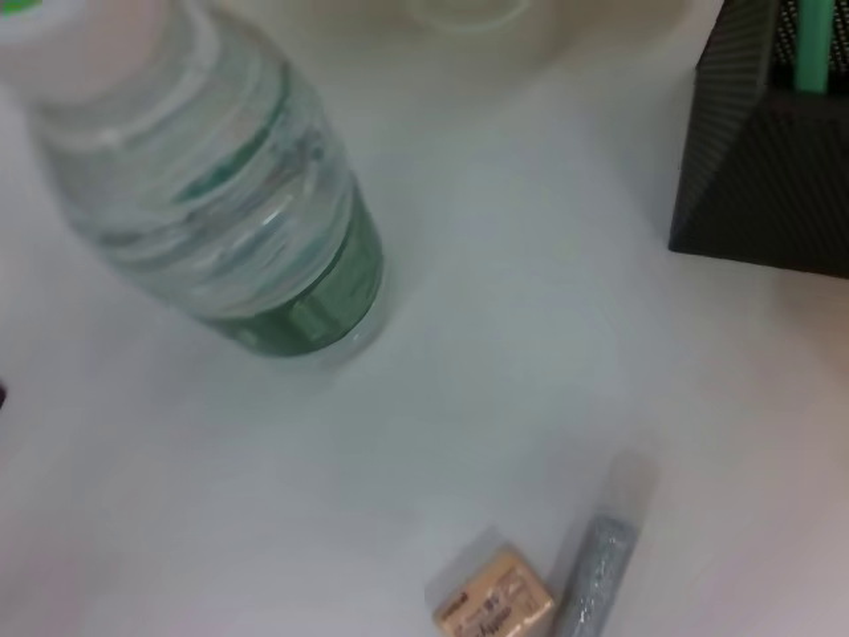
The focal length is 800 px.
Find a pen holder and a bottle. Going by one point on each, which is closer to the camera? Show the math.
Pen holder: pixel (764, 169), depth ≈ 20.1 cm
Bottle: pixel (193, 155), depth ≈ 14.4 cm
Depths: 14.4 < 20.1
Closer: bottle
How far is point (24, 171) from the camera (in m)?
0.299
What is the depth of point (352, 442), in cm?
26.5
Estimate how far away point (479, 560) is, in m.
0.253
